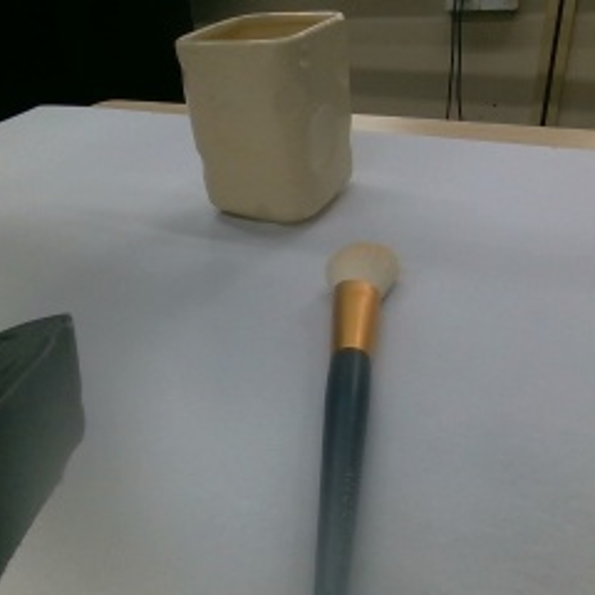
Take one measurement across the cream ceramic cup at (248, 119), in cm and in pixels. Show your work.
True size ≈ 9.5 cm
Opposite edges: (192, 124), (348, 112)
Apparent size = √((348 - 192)² + (124 - 112)²) = 156 px
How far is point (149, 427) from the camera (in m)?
0.215
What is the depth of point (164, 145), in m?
0.491
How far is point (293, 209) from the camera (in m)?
0.326
